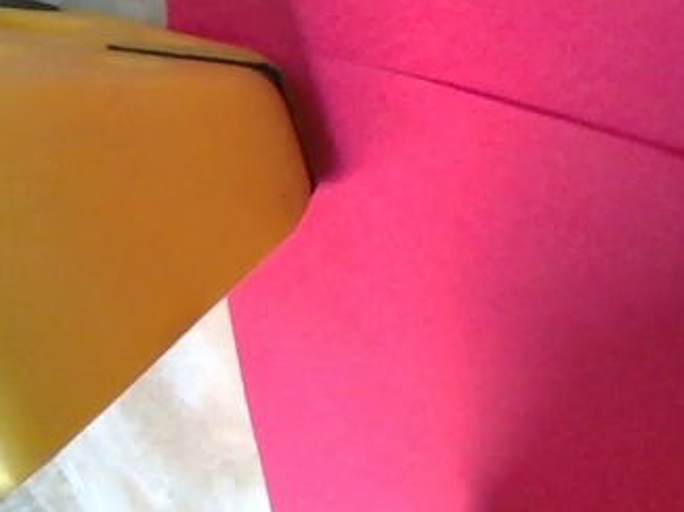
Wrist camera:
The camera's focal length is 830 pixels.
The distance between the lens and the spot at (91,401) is 2.8 inches.
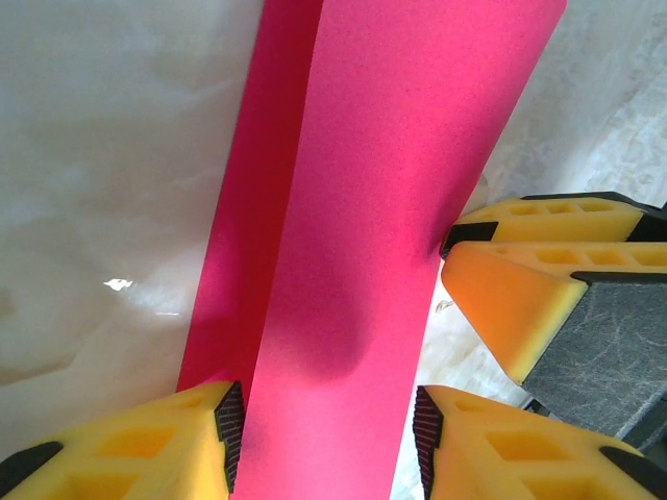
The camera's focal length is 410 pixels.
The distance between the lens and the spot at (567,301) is 4.0 inches.
